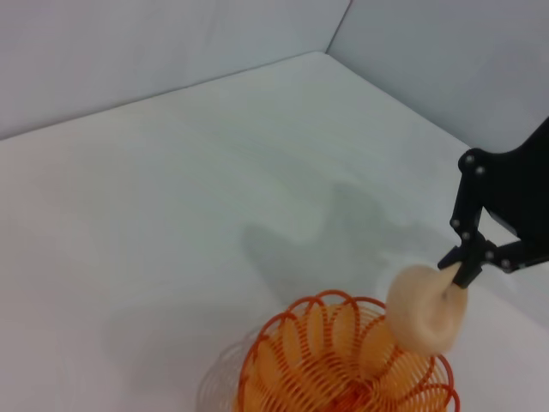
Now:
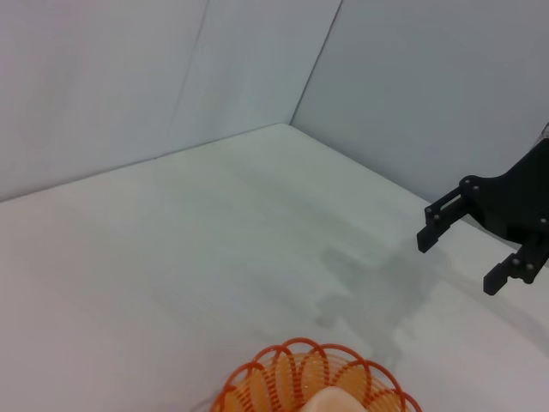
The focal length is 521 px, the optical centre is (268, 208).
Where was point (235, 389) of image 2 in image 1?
[268, 338]
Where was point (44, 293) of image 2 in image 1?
[78, 227]
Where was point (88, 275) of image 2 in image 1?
[122, 211]
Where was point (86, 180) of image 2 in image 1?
[117, 109]
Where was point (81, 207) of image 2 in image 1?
[114, 137]
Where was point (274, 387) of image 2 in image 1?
[305, 336]
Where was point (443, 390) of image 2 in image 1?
[468, 343]
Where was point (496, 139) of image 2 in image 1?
[546, 82]
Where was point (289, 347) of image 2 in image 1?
[322, 298]
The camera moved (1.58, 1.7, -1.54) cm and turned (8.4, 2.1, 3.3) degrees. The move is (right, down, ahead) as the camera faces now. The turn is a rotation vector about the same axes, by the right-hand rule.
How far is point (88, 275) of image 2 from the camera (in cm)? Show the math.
In image 1: (122, 211)
Lens distortion: small
Corrected for the turn = (122, 211) rotated by (-8.4, -2.1, -3.3) degrees = (102, 298)
Shift in y = 298 - 275 = 23 px
Pixels from centre = 298 - 208 = 90 px
Depth = (focal length × move down - pixels from centre × move ahead) / shift = (521 × 1.7 - 90 × (-1.54)) / 23 = (885.7 - (-138.6)) / 23 = 1024.3 / 23 = 44.5 cm
